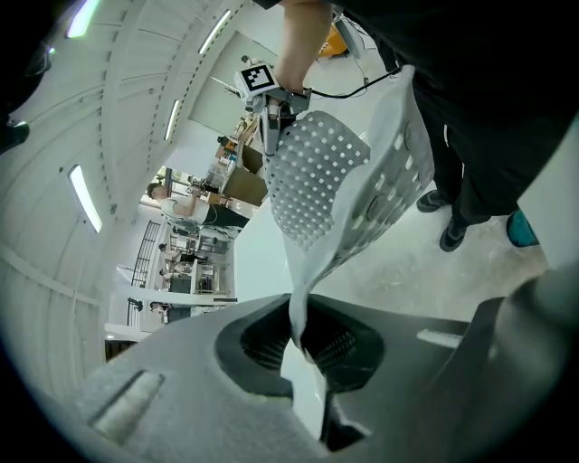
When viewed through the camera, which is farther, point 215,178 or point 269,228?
point 215,178

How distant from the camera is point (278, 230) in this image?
0.813 m

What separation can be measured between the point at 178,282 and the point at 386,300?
12.432ft

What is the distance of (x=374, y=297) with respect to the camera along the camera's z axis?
30.20 inches

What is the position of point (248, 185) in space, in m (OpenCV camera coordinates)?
(-0.571, -0.559, 1.710)

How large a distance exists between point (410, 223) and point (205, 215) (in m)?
2.036

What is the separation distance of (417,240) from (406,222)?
134 mm

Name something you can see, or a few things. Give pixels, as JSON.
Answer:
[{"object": "mat", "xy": [338, 186]}]

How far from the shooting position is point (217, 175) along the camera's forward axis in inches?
204.92

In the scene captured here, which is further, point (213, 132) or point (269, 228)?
point (213, 132)

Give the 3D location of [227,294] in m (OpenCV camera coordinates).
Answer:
(-1.457, 1.508, 2.756)

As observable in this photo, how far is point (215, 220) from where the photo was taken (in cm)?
165.7

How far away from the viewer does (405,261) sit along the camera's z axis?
0.695 metres

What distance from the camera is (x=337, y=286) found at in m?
0.945

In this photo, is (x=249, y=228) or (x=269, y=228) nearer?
(x=269, y=228)

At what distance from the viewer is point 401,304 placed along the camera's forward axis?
64.0 centimetres

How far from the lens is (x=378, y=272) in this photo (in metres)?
0.800

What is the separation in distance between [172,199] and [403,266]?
2.291 m
